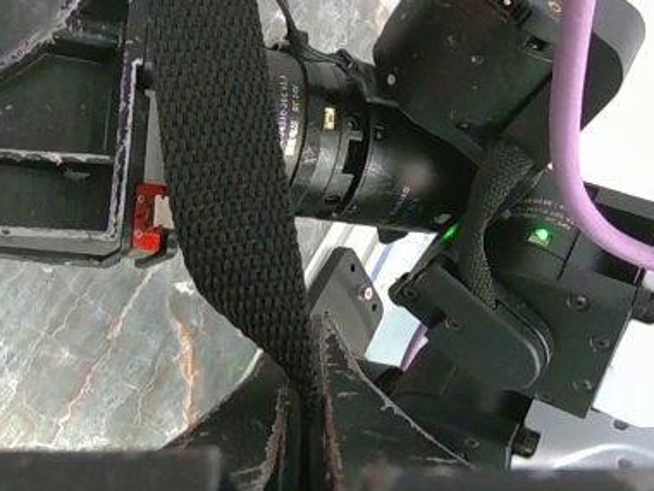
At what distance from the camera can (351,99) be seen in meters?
0.227

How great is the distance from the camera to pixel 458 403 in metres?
0.308

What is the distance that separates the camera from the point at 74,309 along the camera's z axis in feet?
0.931

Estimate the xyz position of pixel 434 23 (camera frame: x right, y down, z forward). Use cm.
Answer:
(3.1, -6.4, 19.6)

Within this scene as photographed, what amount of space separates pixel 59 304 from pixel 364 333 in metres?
0.236

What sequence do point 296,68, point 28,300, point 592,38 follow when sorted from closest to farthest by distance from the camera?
point 592,38 → point 296,68 → point 28,300

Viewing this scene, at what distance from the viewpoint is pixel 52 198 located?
187mm

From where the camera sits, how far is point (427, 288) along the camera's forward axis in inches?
9.15

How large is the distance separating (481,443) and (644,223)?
0.384 feet

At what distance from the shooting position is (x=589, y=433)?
0.919 ft

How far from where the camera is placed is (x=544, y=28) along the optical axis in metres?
0.179

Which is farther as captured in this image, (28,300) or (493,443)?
(493,443)

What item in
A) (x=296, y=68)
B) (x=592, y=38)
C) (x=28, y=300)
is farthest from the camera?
(x=28, y=300)

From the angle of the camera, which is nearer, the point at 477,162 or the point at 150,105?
the point at 150,105

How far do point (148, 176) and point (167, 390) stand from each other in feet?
0.535

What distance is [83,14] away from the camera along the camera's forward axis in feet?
0.623

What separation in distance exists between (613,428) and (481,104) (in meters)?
0.153

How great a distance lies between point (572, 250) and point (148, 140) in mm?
147

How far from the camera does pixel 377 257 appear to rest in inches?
18.91

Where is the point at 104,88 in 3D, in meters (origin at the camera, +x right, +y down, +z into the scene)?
(-0.066, -0.046, 0.198)

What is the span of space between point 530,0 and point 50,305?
0.212 meters

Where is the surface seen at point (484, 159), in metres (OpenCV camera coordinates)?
(0.051, -0.028, 0.222)

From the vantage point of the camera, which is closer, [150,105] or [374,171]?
[150,105]
